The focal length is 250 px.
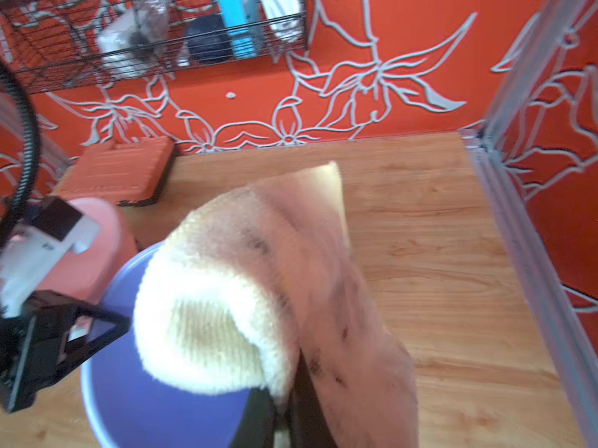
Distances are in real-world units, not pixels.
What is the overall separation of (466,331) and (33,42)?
3.095 feet

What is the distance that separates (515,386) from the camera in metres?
0.350

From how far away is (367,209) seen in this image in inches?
20.22

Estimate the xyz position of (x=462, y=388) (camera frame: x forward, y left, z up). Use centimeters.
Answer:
(35.5, -21.8, -20.6)

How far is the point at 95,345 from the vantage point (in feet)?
0.766

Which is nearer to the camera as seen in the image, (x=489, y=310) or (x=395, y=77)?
(x=489, y=310)

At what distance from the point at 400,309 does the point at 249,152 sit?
480mm

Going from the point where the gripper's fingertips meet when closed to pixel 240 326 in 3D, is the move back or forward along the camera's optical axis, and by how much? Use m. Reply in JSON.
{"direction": "back", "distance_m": 0.023}

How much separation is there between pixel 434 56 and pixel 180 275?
59.7 centimetres

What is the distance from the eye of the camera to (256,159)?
2.064 feet

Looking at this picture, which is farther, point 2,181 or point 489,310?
point 2,181

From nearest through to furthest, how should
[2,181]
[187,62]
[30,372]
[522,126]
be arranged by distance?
1. [30,372]
2. [187,62]
3. [522,126]
4. [2,181]

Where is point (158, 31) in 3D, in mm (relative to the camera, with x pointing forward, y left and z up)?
(382, 225, 287)

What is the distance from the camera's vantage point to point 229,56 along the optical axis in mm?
357

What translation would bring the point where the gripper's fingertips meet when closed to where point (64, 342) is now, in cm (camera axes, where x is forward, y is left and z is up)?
(10.8, 19.6, -4.6)

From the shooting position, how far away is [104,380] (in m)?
0.239

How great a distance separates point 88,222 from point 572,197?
2.163 feet

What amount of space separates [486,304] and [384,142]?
36.0 centimetres

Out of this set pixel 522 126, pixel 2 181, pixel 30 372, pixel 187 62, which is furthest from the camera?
pixel 2 181

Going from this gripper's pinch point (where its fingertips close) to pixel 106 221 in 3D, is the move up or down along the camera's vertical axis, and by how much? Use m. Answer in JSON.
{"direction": "up", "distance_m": 0.053}

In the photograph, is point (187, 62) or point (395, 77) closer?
point (187, 62)

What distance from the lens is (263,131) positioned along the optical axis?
2.108 feet

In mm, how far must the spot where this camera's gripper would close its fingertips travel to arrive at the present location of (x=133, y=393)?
255

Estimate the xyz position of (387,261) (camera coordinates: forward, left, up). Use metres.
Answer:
(0.456, -0.154, -0.061)

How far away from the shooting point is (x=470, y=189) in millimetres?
504

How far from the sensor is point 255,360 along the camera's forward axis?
0.072m

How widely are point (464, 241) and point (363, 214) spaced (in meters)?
0.174
